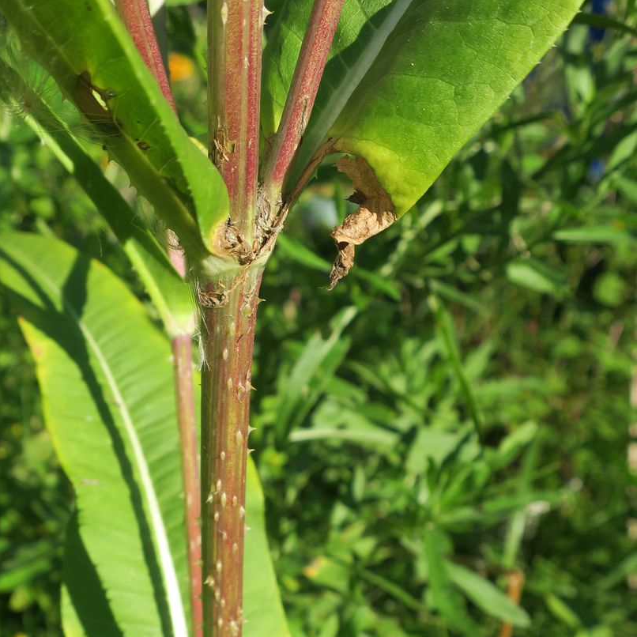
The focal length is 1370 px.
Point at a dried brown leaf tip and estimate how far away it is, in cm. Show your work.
Position in the image: (362, 217)
Edge pixels: (333, 287), (369, 165)
Apparent size = √((369 − 333)² + (287 − 165)²) = 127 px
Actual size ≈ 3.6 cm
Distance = focal length × actual size ÷ apparent size = 1370 × 3.6 ÷ 127 = 38.8 cm
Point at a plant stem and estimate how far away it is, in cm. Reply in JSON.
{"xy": [223, 508], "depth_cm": 42.2}
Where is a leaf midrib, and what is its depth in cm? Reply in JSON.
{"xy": [153, 519], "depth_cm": 56.3}
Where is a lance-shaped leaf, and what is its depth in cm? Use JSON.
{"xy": [123, 518], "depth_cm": 56.0}
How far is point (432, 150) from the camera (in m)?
0.382
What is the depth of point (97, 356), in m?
0.586
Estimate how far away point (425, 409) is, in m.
0.693
